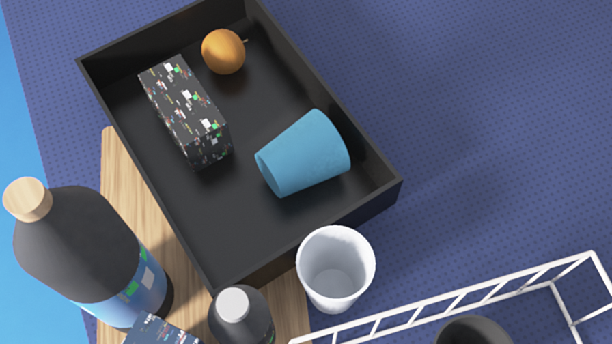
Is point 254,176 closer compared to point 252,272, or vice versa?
point 252,272

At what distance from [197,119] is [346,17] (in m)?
0.314

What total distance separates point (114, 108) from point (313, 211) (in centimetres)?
32.3

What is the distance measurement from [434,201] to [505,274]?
0.411 feet

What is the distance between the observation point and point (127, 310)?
0.599m

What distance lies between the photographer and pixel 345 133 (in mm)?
771

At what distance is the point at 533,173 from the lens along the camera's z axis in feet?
2.547

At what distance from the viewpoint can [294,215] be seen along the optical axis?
2.459 ft

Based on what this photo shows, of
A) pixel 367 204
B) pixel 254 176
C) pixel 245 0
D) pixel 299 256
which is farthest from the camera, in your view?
pixel 245 0

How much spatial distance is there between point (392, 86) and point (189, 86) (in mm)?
290

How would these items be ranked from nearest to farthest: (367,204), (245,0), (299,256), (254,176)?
(299,256)
(367,204)
(254,176)
(245,0)

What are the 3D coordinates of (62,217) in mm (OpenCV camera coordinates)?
(-190, 35, 454)

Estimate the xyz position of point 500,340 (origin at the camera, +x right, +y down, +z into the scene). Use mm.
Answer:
(202, 175, 604)

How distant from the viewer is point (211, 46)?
0.797 metres

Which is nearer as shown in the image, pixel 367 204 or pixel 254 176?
pixel 367 204

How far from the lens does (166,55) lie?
86.0 cm

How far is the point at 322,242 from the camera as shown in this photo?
64.9cm

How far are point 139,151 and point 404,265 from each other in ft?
1.262

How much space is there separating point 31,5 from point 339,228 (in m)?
0.637

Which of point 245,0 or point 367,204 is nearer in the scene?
point 367,204

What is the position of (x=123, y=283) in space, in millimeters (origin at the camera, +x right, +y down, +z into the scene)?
(-172, 105, 549)

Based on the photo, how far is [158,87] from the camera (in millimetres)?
747

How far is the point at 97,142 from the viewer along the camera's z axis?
0.805 meters
